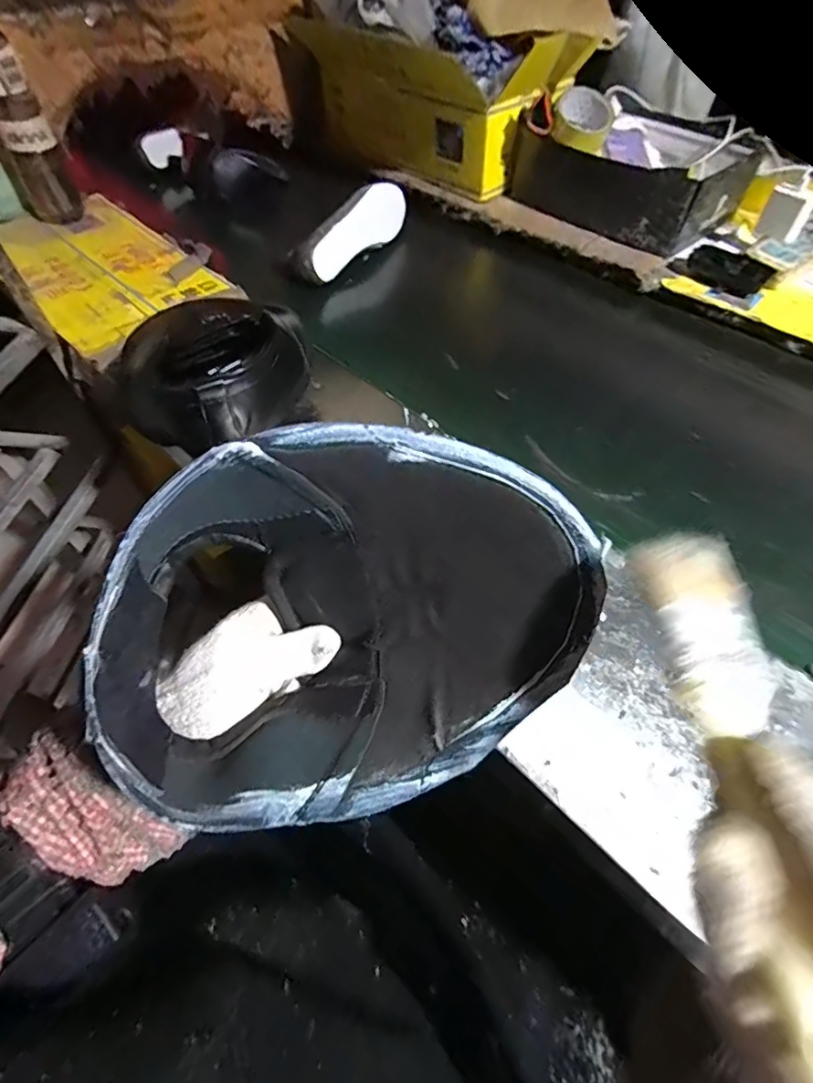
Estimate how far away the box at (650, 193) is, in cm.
83.5
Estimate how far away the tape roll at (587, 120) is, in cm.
77.8
